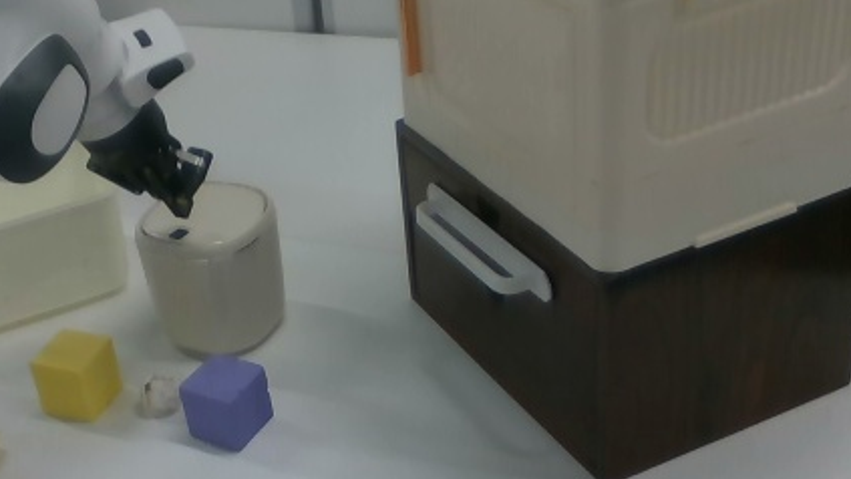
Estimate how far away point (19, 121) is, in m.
0.88
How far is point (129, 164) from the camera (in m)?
1.06
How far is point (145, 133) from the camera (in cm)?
104.3
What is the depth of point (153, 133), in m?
1.05
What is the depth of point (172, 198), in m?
1.15
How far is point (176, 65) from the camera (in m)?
1.00
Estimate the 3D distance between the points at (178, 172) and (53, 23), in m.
0.26
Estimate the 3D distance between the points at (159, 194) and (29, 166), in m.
0.26
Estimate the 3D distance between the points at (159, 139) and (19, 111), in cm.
20.3
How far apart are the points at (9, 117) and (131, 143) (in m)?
0.18
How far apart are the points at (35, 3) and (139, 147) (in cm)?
19.1
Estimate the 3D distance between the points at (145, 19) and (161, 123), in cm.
9.2
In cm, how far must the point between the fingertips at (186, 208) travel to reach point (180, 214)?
1.4
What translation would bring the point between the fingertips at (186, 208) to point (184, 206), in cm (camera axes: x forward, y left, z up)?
-2.1, 0.0, 0.0
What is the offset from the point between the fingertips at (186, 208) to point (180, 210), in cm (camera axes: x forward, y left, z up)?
-2.0, 0.4, -0.3
